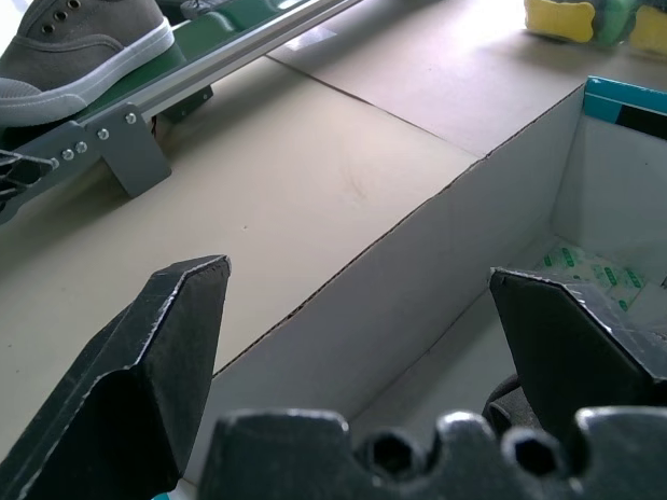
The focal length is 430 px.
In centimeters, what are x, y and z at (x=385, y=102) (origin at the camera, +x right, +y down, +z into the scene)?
(4.7, -13.4, 38.8)

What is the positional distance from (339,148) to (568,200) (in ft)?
0.569

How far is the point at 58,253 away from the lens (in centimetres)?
31.4

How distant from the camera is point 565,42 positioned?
1.364ft

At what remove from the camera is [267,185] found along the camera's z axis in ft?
1.087

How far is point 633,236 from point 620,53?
0.761ft

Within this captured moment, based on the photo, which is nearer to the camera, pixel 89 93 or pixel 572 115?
pixel 572 115

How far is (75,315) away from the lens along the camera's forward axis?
26.9 cm

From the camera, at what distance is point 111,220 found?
331 mm

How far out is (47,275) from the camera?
30.0cm

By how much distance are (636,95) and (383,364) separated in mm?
186

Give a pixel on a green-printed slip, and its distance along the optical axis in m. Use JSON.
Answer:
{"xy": [588, 271], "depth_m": 0.270}

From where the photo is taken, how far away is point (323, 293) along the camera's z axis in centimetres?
15.0

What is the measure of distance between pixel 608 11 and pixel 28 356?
518mm

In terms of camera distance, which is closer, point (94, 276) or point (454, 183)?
point (454, 183)

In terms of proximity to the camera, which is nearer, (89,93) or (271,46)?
(89,93)

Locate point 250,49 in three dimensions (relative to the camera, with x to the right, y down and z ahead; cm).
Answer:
(-7.3, -17.7, 37.3)

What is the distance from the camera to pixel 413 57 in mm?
440
